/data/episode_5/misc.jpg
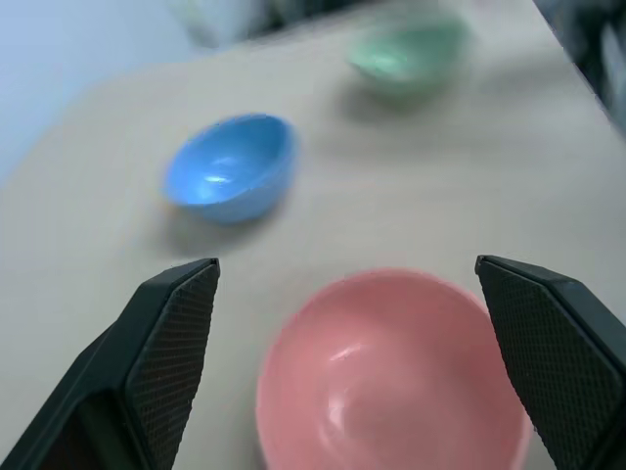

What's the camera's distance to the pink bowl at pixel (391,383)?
~23.8 centimetres
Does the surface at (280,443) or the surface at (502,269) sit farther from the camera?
the surface at (280,443)
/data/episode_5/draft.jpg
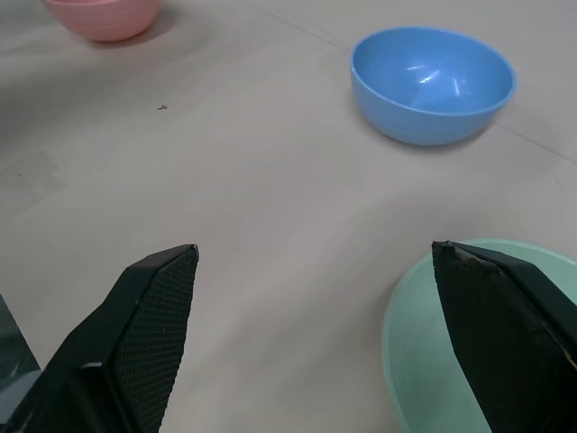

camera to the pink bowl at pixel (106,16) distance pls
~35.3 centimetres
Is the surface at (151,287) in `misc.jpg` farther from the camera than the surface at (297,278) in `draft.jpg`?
no
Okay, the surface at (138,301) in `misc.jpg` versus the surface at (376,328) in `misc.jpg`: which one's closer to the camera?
the surface at (138,301) in `misc.jpg`
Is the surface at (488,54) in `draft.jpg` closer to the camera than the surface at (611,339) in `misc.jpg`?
no
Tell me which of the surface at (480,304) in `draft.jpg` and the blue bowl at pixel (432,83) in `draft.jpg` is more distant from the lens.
the blue bowl at pixel (432,83) in `draft.jpg`
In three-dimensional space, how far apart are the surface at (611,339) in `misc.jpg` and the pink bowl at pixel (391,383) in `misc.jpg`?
~19.1 centimetres
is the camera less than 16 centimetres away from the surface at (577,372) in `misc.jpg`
yes
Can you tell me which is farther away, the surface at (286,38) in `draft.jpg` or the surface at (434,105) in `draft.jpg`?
the surface at (286,38) in `draft.jpg`
